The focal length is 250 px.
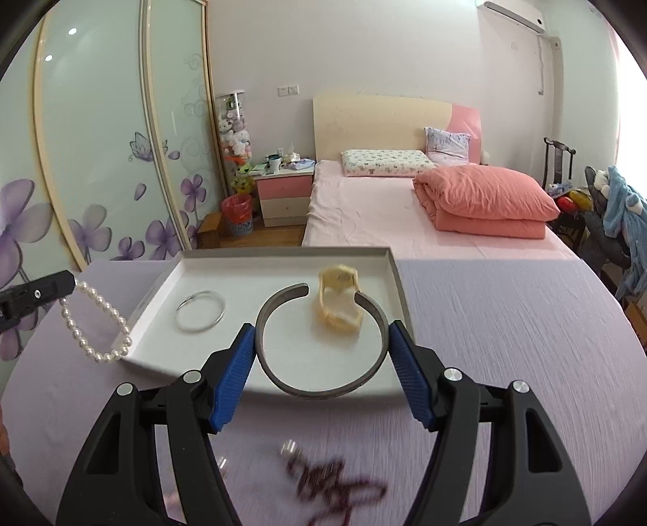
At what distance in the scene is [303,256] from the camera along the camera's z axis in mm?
349

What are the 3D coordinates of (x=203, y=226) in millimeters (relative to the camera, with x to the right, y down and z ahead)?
(-890, -271, 1697)

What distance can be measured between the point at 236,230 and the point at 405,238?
1391mm

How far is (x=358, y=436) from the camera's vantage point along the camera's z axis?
6.63 inches

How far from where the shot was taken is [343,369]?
8.79 inches

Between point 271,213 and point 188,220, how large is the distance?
26.71 inches

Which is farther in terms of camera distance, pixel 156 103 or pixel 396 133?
pixel 396 133

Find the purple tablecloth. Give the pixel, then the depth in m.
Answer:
[506,324], 0.242 m

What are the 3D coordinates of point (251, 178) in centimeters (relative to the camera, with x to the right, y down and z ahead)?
(-58.9, -69.8, 192.5)

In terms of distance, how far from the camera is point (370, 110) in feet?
5.64

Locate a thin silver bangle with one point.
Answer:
[200,312]

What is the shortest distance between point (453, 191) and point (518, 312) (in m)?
0.81

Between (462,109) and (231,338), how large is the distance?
7.733ft

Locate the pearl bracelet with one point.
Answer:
[97, 324]

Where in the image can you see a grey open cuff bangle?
(320, 391)

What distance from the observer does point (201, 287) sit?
0.33 m

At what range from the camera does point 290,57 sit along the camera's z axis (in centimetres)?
152.2

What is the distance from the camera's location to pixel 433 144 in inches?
67.75

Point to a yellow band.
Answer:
(340, 304)

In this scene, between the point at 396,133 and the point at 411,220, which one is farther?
the point at 396,133

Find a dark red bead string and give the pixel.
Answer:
[336,486]

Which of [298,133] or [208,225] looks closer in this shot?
[208,225]

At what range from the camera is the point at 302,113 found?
181.5cm
